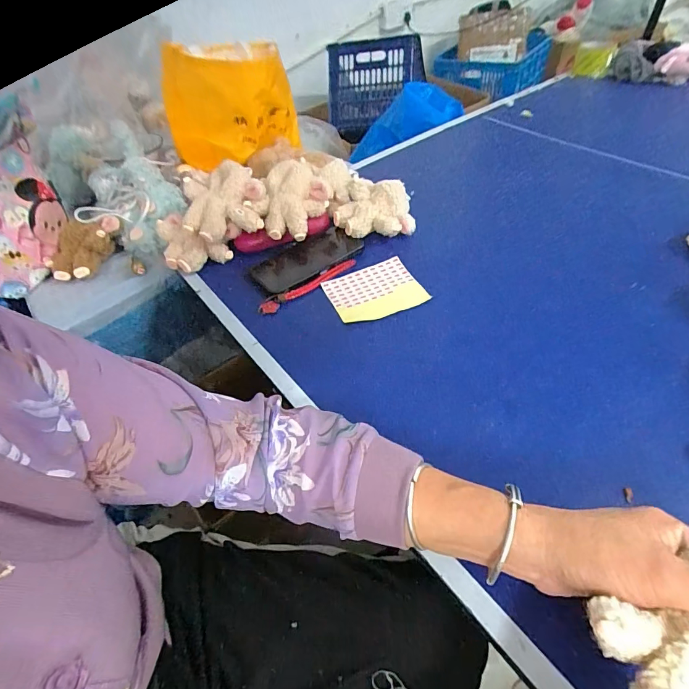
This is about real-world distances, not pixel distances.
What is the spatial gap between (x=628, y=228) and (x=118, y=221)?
78.2cm

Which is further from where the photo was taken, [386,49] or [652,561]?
[386,49]

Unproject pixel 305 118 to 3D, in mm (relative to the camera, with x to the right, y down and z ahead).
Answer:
(-130, -762, 1354)

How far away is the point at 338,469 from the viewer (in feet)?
1.040

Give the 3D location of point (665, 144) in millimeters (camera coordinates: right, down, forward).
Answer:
(666, -416, 835)

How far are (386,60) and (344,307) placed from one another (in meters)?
1.193

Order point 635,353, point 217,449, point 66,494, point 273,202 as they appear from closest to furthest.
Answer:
point 66,494 → point 217,449 → point 635,353 → point 273,202

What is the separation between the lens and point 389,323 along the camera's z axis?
50.1cm

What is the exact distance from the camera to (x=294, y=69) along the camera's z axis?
53.26 inches

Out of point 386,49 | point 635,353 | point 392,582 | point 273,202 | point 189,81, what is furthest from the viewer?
point 386,49

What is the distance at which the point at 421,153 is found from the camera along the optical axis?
83.3 cm

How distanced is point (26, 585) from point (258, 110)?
2.250ft

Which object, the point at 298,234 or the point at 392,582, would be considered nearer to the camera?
the point at 392,582

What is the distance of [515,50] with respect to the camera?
6.365 feet

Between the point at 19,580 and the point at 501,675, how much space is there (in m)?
0.773

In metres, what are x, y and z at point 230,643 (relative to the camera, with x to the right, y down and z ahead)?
(-0.111, 0.291, 0.391)

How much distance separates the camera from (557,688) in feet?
0.876

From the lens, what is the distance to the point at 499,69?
6.040 feet

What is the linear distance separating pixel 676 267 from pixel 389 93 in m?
1.234

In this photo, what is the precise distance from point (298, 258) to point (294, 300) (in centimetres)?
9.9

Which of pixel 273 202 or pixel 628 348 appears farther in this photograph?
pixel 273 202

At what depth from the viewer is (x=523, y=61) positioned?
6.064ft

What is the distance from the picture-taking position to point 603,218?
607 millimetres
